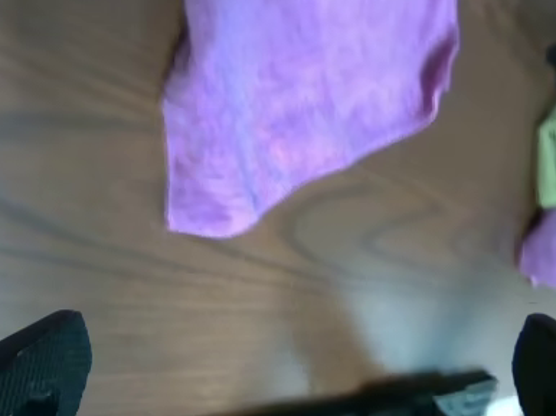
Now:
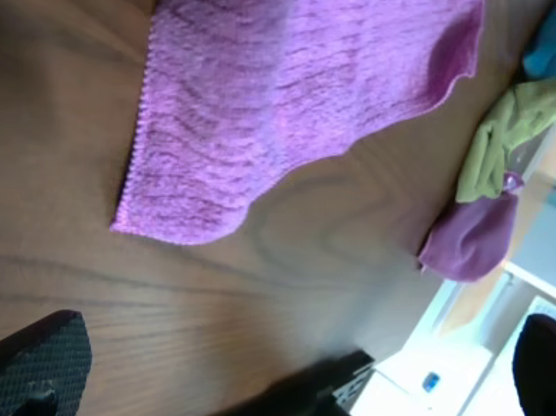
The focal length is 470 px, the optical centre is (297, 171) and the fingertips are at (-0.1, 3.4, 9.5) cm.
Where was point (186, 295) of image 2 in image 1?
[241, 283]
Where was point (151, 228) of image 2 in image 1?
[190, 225]
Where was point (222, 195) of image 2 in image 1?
[226, 198]
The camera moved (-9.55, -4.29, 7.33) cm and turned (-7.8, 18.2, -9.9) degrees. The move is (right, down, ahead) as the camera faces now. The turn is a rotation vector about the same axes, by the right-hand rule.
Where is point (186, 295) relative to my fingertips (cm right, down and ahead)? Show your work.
Same point in image 1: (241, 283)
Lens distortion: small
With the camera's turn undone = (241, 283) rotated by (7.8, -18.2, 9.9) degrees = (67, 199)
Parallax in x = 67 - 186 = -119 px
Pixels from centre = 67 - 297 = -230 px
Depth = (focal length * move right - pixels from centre * move ahead) / parallax = (470 * (-9.55) - (-230) * 7.33) / (-119) = (-4488.5 - (-1685.9)) / (-119) = -2802.6 / (-119) = 23.6 cm
Right of the camera = (x - centre x) * depth / focal length = (186 - 297) * 23.6 / 470 = -5.6 cm
Down from the camera = (y - centre y) * depth / focal length = (295 - 171) * 23.6 / 470 = 6.2 cm
From the fingertips = (right, down, depth) - fingertips = (-5.6, 6.2, 23.6) - (-0.1, 3.4, 9.5) = (-5.5, 2.8, 14.1) cm
Would the fingertips close on that exact spot? no
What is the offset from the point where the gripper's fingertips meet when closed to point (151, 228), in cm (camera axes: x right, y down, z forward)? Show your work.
Same point in image 1: (190, 225)
Lens distortion: small
With the camera's turn undone = (190, 225) rotated by (7.8, -18.2, 9.9) degrees = (12, 128)
Parallax in x = 12 - 151 = -139 px
Pixels from centre = 12 - 297 = -285 px
Depth = (focal length * move right - pixels from centre * move ahead) / parallax = (470 * (-9.55) - (-285) * 7.33) / (-139) = (-4488.5 - (-2089.05)) / (-139) = -2399.45 / (-139) = 17.3 cm
Right of the camera = (x - centre x) * depth / focal length = (151 - 297) * 17.3 / 470 = -5.4 cm
Down from the camera = (y - centre y) * depth / focal length = (228 - 171) * 17.3 / 470 = 2.1 cm
From the fingertips = (right, down, depth) - fingertips = (-5.4, 2.1, 17.3) - (-0.1, 3.4, 9.5) = (-5.3, -1.3, 7.8) cm
Would the fingertips close on that exact spot? no
